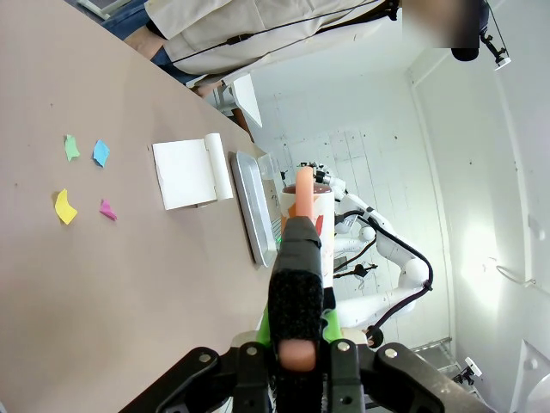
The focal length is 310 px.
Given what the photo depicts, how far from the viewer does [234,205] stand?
829 mm

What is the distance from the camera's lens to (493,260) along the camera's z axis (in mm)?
2426

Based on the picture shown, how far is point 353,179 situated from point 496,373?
2881 millimetres

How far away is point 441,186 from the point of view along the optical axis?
3502 millimetres

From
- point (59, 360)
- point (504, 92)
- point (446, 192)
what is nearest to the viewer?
point (59, 360)

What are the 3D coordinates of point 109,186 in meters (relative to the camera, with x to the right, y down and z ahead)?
(-0.188, -0.028, 0.319)

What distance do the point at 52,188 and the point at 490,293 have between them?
3.42 meters

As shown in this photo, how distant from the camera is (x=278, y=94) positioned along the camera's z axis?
3.97m

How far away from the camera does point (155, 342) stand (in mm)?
335

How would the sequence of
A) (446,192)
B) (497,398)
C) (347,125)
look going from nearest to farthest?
(497,398) → (446,192) → (347,125)

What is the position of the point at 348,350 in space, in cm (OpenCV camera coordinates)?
(2.4, 4.6, 9.3)

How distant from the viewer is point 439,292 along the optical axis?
3.66m

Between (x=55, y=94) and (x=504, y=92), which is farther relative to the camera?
(x=504, y=92)

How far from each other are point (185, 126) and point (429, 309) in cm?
411.9

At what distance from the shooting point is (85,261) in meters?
0.26

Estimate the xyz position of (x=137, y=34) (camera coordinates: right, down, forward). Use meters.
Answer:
(-0.316, -0.406, 0.590)

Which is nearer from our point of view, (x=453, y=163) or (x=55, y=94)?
(x=55, y=94)

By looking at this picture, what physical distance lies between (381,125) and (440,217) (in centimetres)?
140.5

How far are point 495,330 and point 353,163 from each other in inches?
102.14

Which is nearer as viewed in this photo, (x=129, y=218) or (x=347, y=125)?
(x=129, y=218)

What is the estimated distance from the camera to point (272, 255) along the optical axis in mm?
1098

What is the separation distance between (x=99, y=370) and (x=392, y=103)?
4.13 meters

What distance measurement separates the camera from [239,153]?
0.93 m
